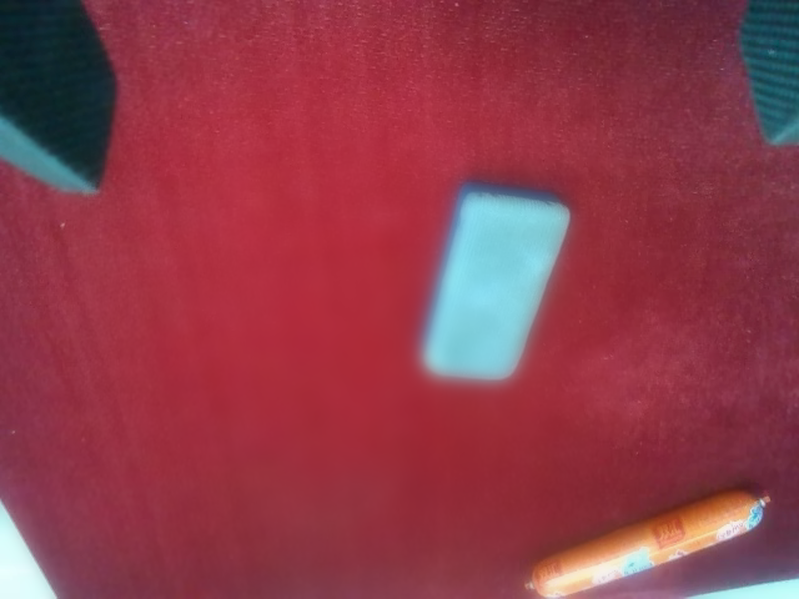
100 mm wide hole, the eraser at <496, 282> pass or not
yes
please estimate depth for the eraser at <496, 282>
400 mm
